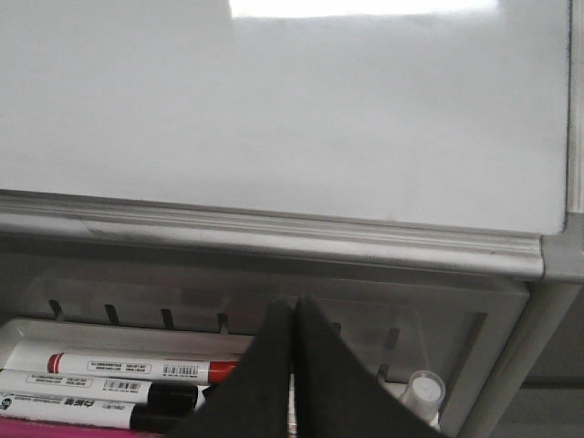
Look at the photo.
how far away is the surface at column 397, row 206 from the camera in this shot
0.218 m

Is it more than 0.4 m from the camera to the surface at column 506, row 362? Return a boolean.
False

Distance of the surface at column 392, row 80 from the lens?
0.220 m

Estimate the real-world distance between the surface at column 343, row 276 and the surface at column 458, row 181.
0.078 m

